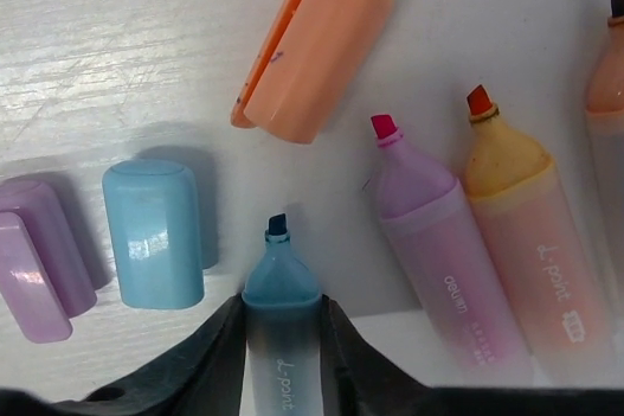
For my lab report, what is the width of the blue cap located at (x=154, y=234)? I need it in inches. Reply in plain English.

Just about 0.9 inches.

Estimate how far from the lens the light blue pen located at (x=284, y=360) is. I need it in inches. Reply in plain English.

Depth: 5.7 inches.

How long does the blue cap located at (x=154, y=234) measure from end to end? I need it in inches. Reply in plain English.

1.6 inches.

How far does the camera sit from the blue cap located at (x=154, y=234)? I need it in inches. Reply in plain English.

Depth: 4.7 inches.

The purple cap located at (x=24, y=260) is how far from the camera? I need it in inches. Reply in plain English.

The depth is 4.9 inches.

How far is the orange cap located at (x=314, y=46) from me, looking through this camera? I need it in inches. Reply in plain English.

Roughly 3.9 inches from the viewpoint.

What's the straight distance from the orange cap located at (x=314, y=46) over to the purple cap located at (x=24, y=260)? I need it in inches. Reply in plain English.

About 3.6 inches.

